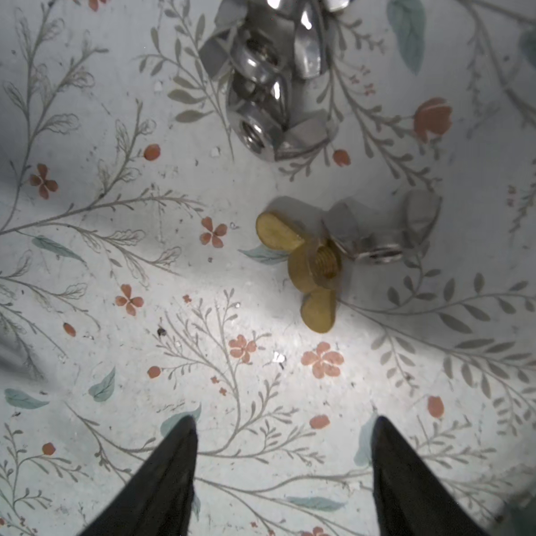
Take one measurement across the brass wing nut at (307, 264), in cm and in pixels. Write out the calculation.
Real size: about 1.9 cm
Edge pixels: (289, 275), (336, 250)
Apparent size = sqrt((336 - 289)^2 + (275 - 250)^2) = 53 px
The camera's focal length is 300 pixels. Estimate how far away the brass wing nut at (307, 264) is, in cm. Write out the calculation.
Distance = focal length * real size / apparent size = 300 * 1.9 / 53 = 10.8 cm
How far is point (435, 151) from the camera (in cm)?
10.0
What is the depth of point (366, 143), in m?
0.104
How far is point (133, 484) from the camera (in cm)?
6.5
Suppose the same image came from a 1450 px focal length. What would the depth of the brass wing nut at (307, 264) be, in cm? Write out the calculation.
Distance = focal length * real size / apparent size = 1450 * 1.9 / 53 = 52.0 cm
